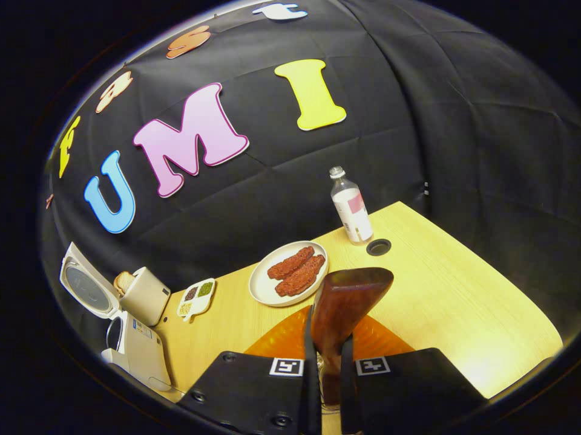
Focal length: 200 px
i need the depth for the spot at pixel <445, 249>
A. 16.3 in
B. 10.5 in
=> B
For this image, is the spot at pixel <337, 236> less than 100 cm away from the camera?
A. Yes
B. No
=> A
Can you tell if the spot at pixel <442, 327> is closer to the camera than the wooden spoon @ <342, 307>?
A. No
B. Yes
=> A
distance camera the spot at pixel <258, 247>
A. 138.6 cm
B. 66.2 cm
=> B
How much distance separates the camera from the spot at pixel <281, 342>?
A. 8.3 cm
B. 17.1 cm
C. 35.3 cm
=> A
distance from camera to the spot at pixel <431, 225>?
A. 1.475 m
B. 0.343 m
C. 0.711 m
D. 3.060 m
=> B
